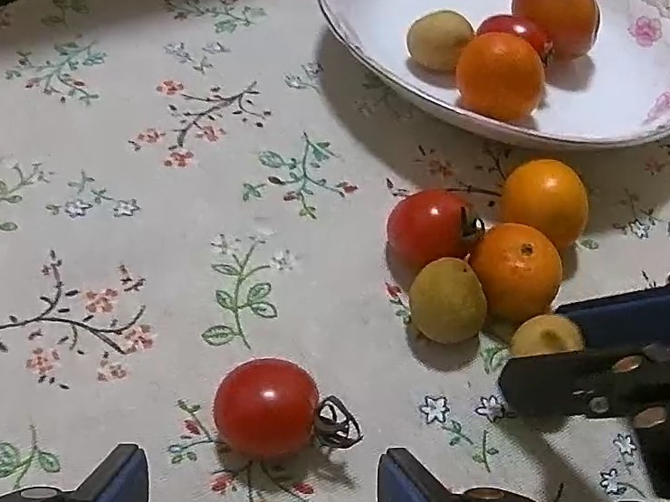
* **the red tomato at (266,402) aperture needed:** 1.1 inches
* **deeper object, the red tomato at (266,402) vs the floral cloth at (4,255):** the floral cloth
